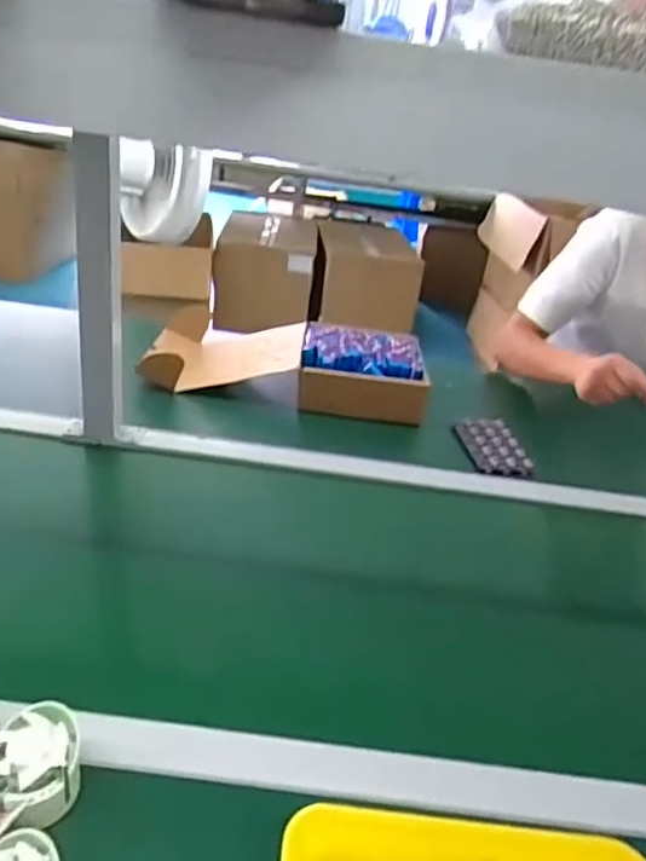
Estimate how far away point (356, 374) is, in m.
1.04
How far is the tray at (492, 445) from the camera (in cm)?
100.1
